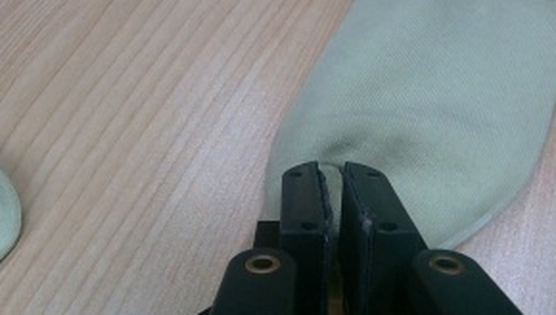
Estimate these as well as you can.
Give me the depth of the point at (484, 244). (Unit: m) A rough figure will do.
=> Roughly 0.10 m from the viewpoint.
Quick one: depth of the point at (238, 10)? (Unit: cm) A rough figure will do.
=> 16 cm, roughly.
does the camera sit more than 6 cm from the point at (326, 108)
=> Yes
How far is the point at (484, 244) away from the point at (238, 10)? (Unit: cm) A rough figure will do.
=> 12 cm or so.
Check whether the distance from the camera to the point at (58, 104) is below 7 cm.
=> No
